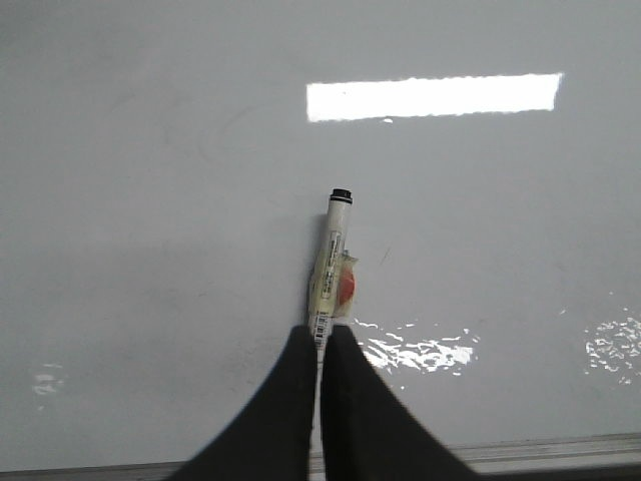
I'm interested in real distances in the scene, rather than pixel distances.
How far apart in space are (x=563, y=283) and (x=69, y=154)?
1.178 ft

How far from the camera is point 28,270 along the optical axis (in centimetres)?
32.8

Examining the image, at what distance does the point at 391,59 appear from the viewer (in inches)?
14.96

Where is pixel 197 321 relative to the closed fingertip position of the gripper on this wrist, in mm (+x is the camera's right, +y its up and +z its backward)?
(-82, -34, -214)

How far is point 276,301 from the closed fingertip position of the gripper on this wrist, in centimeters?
22.3

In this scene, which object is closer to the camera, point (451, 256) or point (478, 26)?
point (451, 256)

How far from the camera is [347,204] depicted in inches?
12.73

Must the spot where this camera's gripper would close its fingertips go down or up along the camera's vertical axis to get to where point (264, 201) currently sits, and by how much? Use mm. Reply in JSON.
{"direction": "up", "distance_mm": 46}

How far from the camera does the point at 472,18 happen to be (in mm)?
392

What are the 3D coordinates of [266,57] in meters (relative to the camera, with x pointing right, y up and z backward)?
(-0.041, 0.122, -0.372)

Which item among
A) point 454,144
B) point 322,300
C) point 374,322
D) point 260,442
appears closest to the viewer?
point 260,442

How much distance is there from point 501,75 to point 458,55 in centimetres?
3.7

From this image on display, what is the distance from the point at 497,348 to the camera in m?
0.343

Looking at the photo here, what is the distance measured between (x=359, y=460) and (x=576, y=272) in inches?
13.49

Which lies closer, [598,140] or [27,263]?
[27,263]

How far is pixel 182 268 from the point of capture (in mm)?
336

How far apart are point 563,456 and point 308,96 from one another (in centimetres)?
30.3

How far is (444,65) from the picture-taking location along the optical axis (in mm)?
382

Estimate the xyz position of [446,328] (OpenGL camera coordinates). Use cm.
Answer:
(8.6, -7.4, -34.2)

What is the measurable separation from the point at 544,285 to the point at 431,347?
0.094 metres

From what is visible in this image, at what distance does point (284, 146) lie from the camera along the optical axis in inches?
14.14

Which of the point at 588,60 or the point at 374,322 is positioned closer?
the point at 374,322

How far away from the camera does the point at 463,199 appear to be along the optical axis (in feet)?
1.186

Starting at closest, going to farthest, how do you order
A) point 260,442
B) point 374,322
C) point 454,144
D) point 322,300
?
point 260,442 < point 322,300 < point 374,322 < point 454,144

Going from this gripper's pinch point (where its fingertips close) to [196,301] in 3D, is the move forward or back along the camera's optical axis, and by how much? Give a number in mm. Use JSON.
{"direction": "forward", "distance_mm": 216}

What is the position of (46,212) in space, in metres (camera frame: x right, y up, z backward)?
(-0.185, 0.005, -0.336)

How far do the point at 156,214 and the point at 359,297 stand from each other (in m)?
0.151
